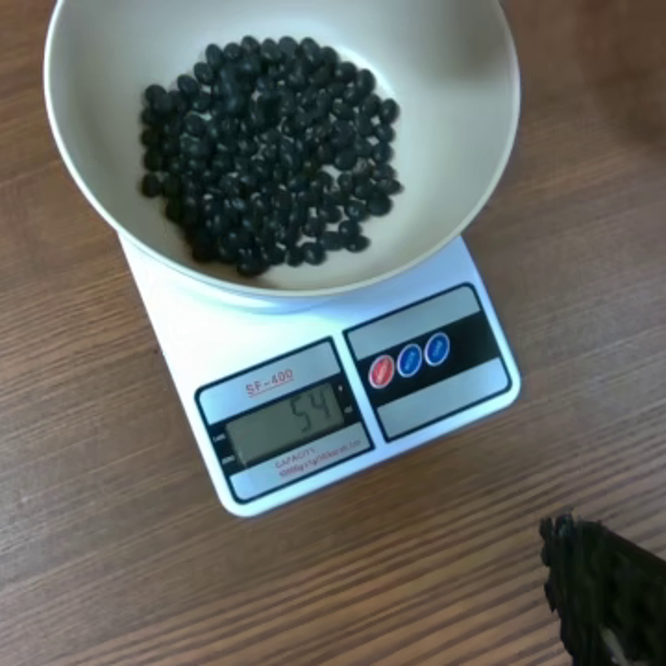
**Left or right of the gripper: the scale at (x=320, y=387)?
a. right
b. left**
a.

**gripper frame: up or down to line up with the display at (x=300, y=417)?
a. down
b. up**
a.

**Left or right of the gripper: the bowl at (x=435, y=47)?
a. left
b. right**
b.

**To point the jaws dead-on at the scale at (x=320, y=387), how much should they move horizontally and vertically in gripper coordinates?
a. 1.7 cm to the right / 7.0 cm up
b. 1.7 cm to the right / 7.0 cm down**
b.

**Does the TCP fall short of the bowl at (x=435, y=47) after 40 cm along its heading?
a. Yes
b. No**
b.

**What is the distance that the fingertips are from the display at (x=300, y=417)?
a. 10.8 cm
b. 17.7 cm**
b.

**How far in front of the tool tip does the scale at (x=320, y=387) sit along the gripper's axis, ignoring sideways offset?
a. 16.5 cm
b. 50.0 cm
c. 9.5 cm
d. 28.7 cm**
a.

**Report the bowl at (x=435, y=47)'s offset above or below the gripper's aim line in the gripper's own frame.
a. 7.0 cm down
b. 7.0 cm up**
b.

